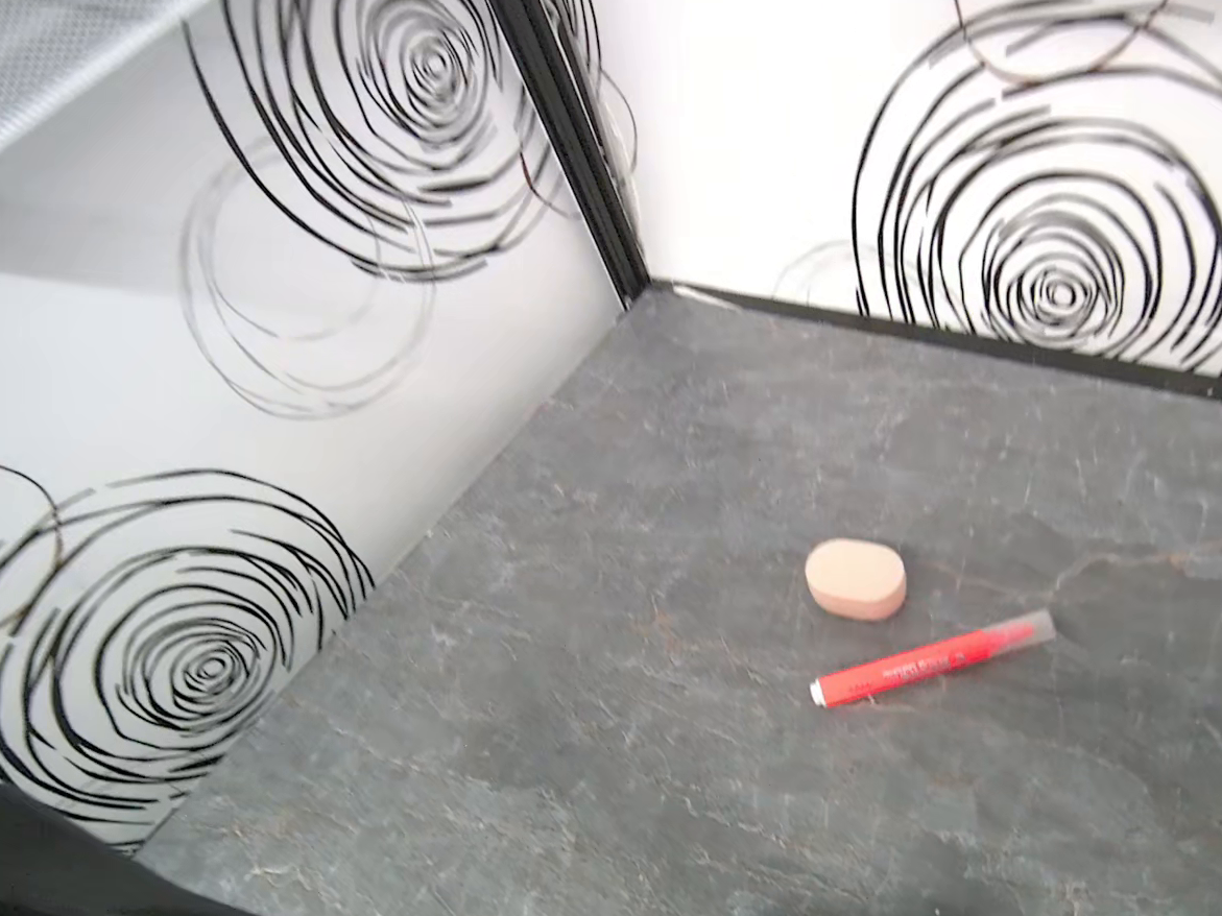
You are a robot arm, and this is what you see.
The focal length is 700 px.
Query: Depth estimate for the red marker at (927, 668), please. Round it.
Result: About 39 centimetres.
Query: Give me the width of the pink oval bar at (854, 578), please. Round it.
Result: About 6 centimetres.
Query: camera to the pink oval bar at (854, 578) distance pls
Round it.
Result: About 42 centimetres.
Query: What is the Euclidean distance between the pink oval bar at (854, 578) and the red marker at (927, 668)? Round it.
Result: About 6 centimetres.
